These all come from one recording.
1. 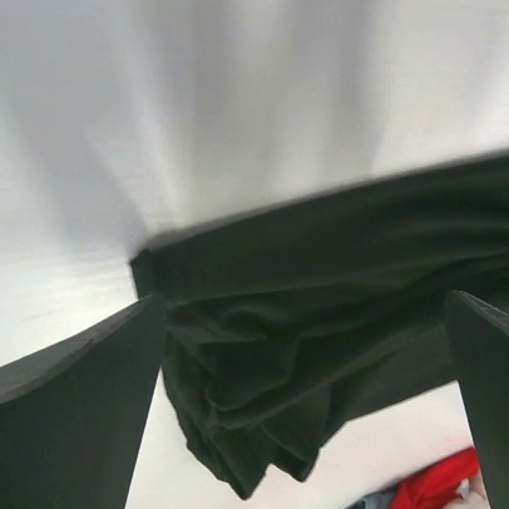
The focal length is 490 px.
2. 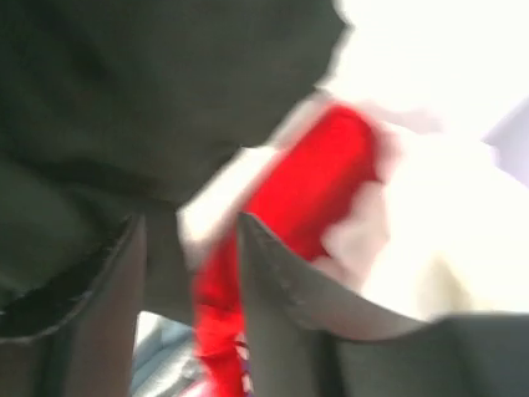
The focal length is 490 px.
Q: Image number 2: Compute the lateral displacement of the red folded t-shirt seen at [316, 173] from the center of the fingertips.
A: 0.069 meters right
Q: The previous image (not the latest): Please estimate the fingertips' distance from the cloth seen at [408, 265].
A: 0.081 meters
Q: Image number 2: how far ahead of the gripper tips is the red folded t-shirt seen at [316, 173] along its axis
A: 0.086 meters
